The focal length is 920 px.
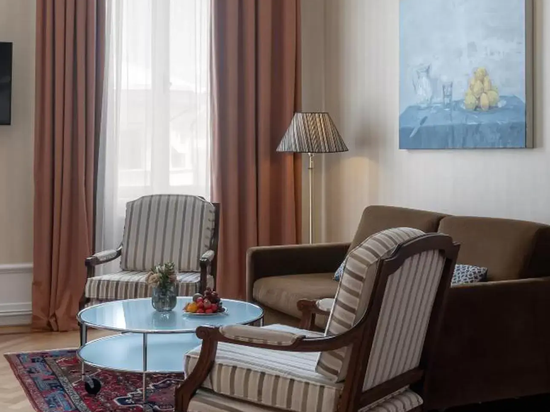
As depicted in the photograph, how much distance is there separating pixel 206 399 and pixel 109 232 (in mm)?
3212

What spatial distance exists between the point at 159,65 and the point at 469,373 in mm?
3477

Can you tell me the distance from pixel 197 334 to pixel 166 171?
3.40 meters

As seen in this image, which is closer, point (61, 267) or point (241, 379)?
point (241, 379)

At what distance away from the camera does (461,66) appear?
5089 millimetres

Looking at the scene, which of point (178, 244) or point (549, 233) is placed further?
point (178, 244)

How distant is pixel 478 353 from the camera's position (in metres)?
3.86

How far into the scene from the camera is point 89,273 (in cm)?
546

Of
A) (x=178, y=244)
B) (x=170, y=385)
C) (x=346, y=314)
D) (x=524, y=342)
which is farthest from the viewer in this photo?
(x=178, y=244)

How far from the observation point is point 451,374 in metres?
3.80

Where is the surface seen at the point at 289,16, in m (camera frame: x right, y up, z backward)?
(0.11, 1.38, -6.64)

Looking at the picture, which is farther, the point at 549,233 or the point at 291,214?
the point at 291,214

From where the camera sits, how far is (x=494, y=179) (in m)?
4.92

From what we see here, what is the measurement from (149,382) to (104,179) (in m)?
1.96

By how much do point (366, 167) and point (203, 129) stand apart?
1.21 m

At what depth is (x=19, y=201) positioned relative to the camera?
618 centimetres

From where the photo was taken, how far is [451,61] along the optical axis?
5.17 metres

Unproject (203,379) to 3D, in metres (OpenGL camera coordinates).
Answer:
(-0.25, -0.60, -3.31)

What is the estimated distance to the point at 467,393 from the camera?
3.85 metres

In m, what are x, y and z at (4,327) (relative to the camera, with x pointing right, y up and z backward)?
(-1.76, -0.79, -6.14)

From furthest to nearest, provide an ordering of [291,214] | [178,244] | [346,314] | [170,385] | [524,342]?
[291,214] > [178,244] > [170,385] > [524,342] > [346,314]

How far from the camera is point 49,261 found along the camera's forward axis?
6.11 m

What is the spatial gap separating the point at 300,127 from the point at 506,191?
1.66m
